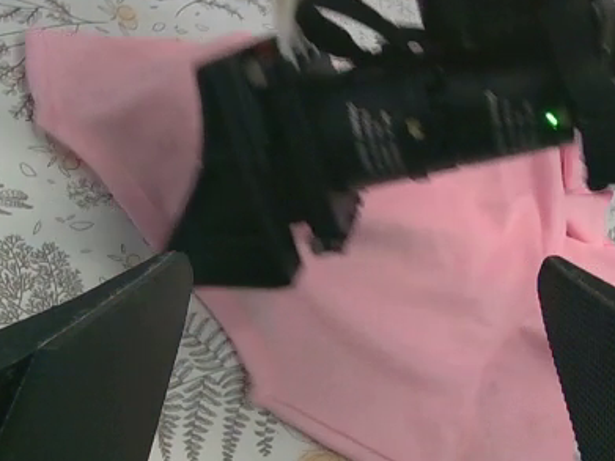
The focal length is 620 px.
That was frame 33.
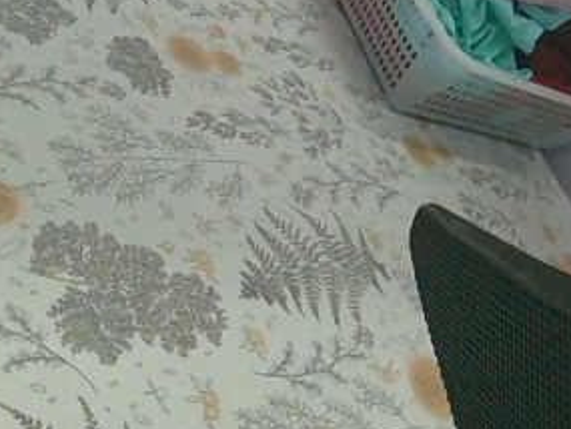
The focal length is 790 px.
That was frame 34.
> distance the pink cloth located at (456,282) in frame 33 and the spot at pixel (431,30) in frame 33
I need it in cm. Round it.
26 cm
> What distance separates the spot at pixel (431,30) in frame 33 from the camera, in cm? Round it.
23 cm
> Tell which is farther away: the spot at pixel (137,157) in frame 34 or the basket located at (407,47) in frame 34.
The basket located at (407,47) in frame 34
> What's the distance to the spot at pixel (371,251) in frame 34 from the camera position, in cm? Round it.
64 cm
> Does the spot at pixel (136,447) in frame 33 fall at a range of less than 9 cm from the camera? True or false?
False
